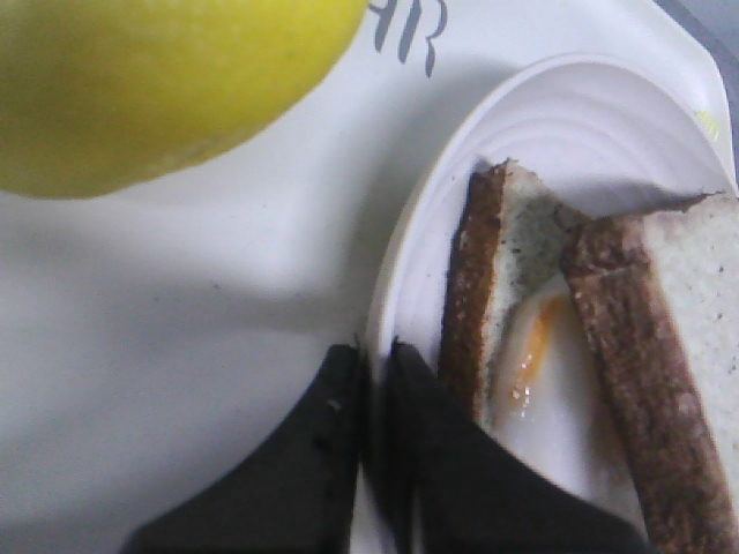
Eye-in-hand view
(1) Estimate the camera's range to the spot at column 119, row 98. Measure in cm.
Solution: about 7.8 cm
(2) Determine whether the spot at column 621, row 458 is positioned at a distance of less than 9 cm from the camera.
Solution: no
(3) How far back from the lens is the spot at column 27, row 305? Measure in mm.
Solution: about 110 mm
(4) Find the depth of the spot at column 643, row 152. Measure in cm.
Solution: about 20.5 cm
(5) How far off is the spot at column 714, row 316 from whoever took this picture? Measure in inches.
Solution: about 6.7 in
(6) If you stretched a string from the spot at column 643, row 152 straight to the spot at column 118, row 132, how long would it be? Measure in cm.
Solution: about 18.3 cm
